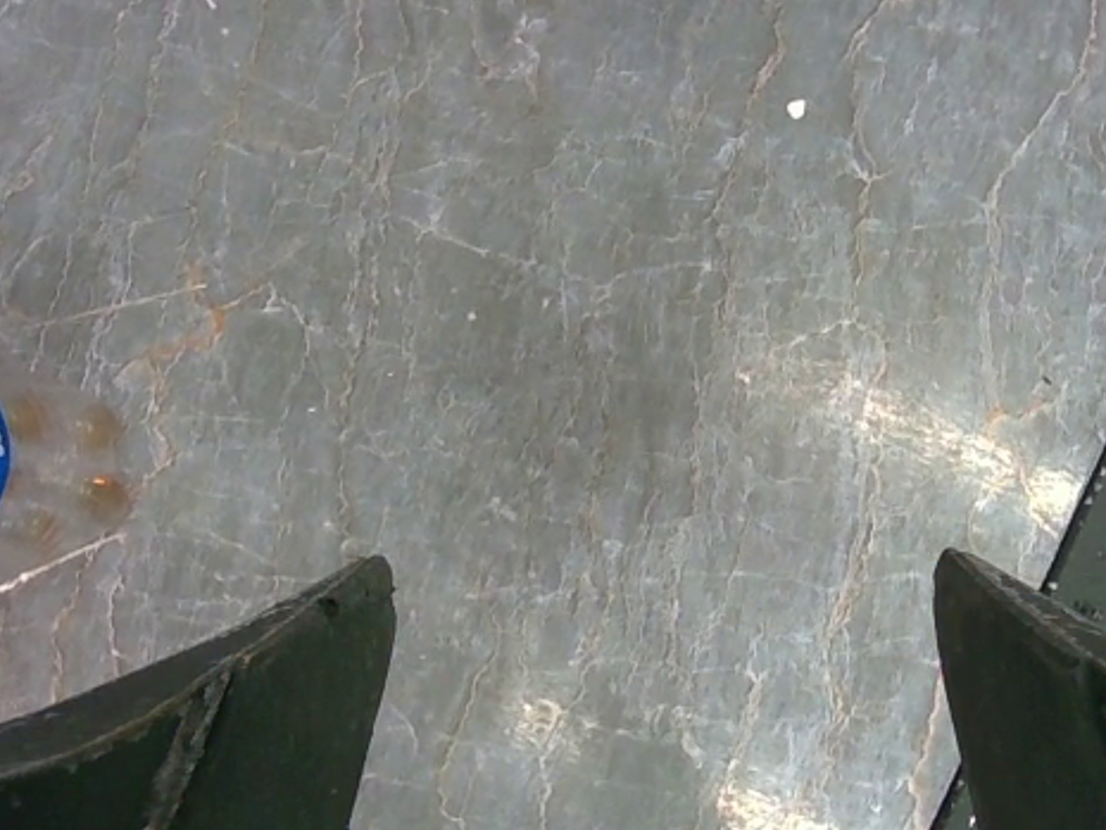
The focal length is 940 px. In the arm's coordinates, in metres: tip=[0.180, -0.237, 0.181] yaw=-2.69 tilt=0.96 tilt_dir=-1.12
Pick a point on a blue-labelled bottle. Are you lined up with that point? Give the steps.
Blue-labelled bottle: at (55, 486)
Spot straight below the gripper: (666, 566)
Offset right in the picture ≈ -0.207 m
Offset up in the picture ≈ 0.027 m
Picture right, in the arm's axes = (cos(yaw), sin(yaw)) = (cos(-2.69), sin(-2.69)) = (-0.900, -0.436)
Picture up, in the arm's axes = (-sin(yaw), cos(yaw)) = (0.436, -0.900)
Move = offset right × picture right + offset up × picture up = -0.207 × (-0.900, -0.436) + 0.027 × (0.436, -0.900) = (0.198, 0.066) m
Target = tip + move = (0.180, -0.237) + (0.198, 0.066) = (0.378, -0.171) m
Length of the move = √(0.198² + 0.066²) = 0.209 m
Lined up (within 0.02 m)? 0.209 ≥ 0.02, so no
